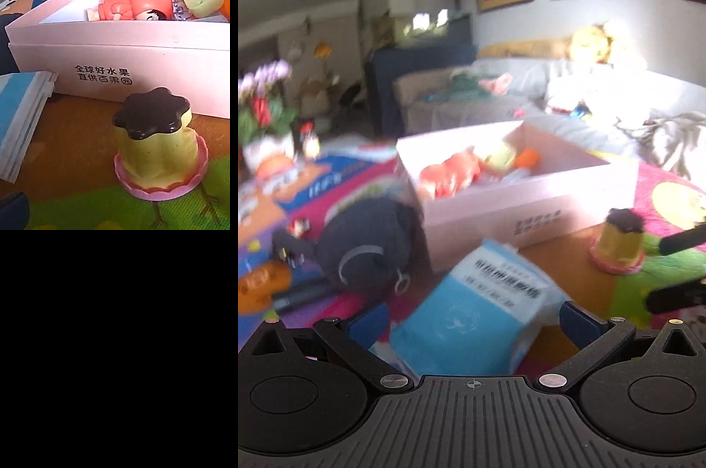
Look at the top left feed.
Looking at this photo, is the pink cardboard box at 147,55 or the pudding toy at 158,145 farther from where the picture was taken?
The pink cardboard box
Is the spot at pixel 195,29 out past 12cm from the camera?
Yes
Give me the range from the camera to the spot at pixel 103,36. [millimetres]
Around 210mm
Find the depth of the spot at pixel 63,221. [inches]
Around 6.6in
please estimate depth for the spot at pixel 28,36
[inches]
Around 9.7in
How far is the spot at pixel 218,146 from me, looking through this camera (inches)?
Around 7.3in
